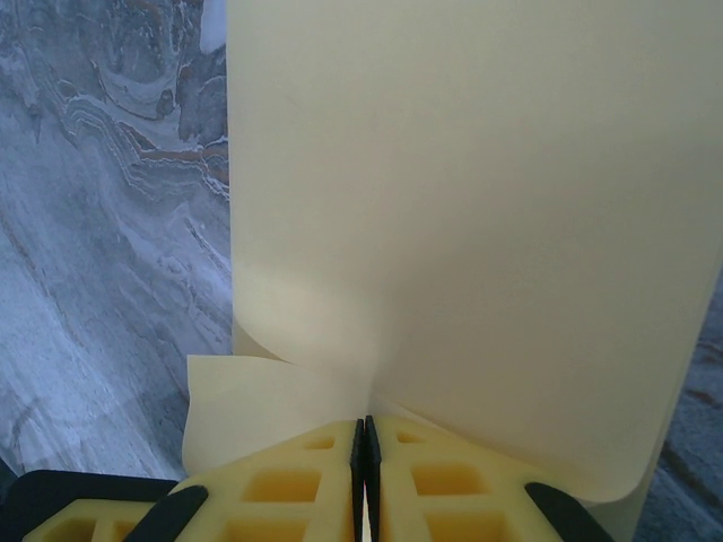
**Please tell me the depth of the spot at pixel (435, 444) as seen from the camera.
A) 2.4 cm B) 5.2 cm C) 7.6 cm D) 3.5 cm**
C) 7.6 cm

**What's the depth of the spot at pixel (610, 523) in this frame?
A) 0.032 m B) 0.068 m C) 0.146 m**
B) 0.068 m

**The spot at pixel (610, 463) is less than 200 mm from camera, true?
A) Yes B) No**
A) Yes

